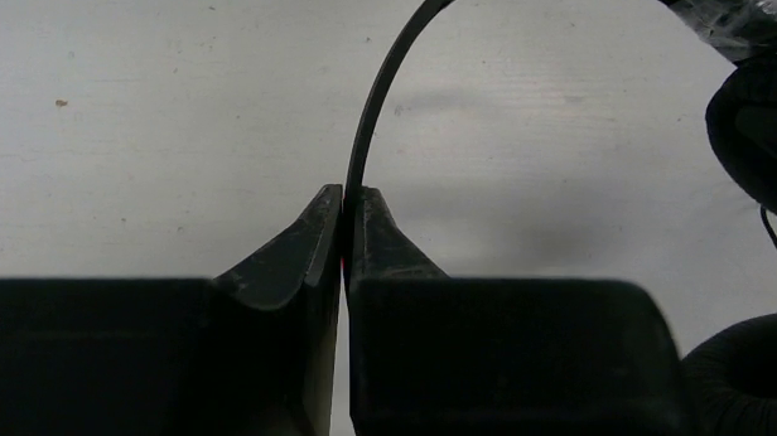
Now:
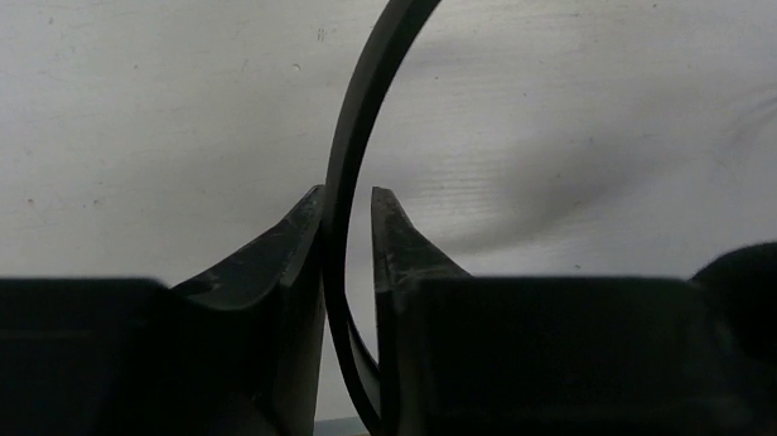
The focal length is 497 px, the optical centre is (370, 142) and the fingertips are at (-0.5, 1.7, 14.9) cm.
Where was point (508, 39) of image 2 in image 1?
[554, 133]
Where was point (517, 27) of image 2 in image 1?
[562, 124]
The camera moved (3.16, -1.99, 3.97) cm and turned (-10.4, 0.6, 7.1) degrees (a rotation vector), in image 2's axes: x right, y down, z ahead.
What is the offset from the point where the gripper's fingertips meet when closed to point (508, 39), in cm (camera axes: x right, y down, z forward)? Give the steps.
Match in image 1: (554, 133)
Lens distortion: small
With the camera's turn undone = (554, 133) rotated by (10.4, -0.6, -7.1) degrees = (544, 19)
Parallax in x = 544 - 508 = 36 px
Pixels from centre = 544 - 370 = 174 px
Depth = (focal length × move right - pixels from centre × move ahead) / parallax = (497 × 3.16 - 174 × 3.97) / 36 = (1570.52 - 690.78) / 36 = 879.74 / 36 = 24.4 cm
Right of the camera = (x - centre x) × depth / focal length = (508 - 370) × 24.4 / 497 = 6.8 cm
Down from the camera = (y - centre y) × depth / focal length = (39 - 142) × 24.4 / 497 = -5.1 cm
From the fingertips = (right, down, depth) - fingertips = (6.8, -5.1, 24.4) - (-0.5, 1.7, 14.9) = (7.3, -6.8, 9.5) cm
Between the fingers? no
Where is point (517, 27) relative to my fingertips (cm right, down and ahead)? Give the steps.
Match in image 1: (562, 124)
Lens distortion: small
With the camera's turn undone = (562, 124) rotated by (10.4, -0.6, -7.1) degrees = (552, 8)
Parallax in x = 552 - 517 = 35 px
Pixels from centre = 552 - 370 = 182 px
Depth = (focal length × move right - pixels from centre × move ahead) / parallax = (497 × 3.16 - 182 × 3.97) / 35 = (1570.52 - 722.54) / 35 = 847.98 / 35 = 24.2 cm
Right of the camera = (x - centre x) × depth / focal length = (517 - 370) × 24.2 / 497 = 7.2 cm
Down from the camera = (y - centre y) × depth / focal length = (27 - 142) × 24.2 / 497 = -5.6 cm
From the fingertips = (right, down, depth) - fingertips = (7.2, -5.6, 24.2) - (-0.5, 1.7, 14.9) = (7.7, -7.3, 9.3) cm
Between the fingers? no
